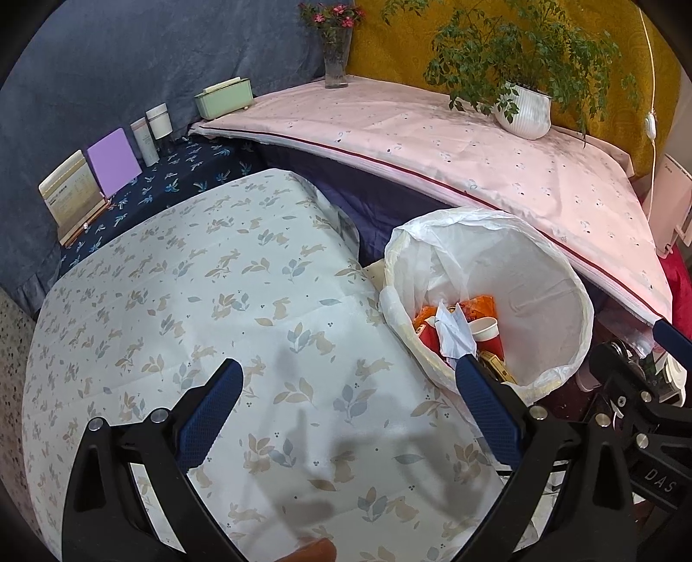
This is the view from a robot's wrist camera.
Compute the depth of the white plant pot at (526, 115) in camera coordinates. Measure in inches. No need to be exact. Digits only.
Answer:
17
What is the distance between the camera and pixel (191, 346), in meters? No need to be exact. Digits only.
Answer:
0.23
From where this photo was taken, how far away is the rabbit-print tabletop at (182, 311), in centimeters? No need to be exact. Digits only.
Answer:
26
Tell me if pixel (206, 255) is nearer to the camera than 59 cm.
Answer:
Yes.
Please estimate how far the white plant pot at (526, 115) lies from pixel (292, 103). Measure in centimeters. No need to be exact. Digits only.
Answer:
69
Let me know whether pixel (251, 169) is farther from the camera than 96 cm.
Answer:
No.
